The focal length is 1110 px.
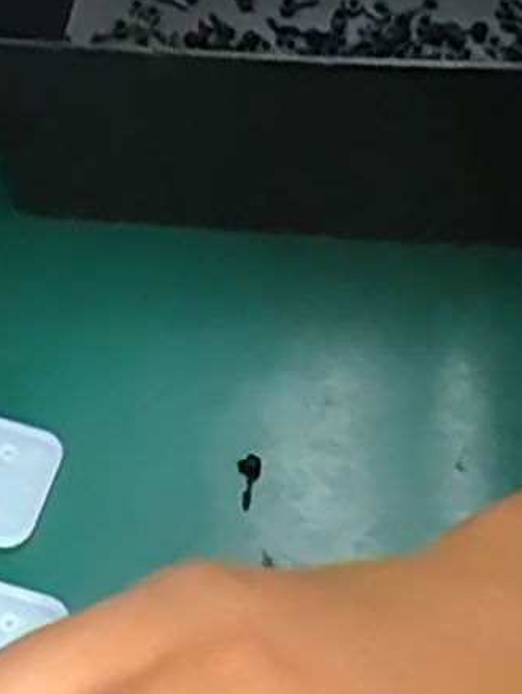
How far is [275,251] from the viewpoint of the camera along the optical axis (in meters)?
0.405

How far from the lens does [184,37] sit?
1.537ft

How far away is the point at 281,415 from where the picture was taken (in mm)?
373

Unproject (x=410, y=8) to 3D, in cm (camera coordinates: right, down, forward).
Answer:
(6.4, -14.6, 47.9)

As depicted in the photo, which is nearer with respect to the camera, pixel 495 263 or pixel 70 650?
pixel 70 650

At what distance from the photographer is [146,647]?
20.1 centimetres

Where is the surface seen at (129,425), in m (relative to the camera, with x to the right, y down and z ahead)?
(-0.044, 0.026, 0.371)

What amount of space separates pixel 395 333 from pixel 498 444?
0.054 m

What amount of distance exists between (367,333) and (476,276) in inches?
1.77

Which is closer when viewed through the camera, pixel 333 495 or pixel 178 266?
pixel 333 495

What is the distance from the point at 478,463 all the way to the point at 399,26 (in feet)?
0.688

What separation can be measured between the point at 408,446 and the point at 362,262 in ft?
0.244

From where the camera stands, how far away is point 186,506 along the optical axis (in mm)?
357

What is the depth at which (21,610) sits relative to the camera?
0.334 metres

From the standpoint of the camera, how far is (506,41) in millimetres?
465

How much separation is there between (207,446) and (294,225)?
0.091m

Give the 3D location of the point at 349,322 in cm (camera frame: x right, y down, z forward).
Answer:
(3.1, -0.9, 39.1)

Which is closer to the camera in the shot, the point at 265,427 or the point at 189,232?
the point at 265,427

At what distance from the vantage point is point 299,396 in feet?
1.238

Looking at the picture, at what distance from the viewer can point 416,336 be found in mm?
388

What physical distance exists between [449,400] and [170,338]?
0.099 metres

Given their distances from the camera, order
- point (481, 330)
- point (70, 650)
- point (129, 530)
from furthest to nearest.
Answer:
point (481, 330) → point (129, 530) → point (70, 650)

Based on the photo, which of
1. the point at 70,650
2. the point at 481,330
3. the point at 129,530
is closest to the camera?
the point at 70,650
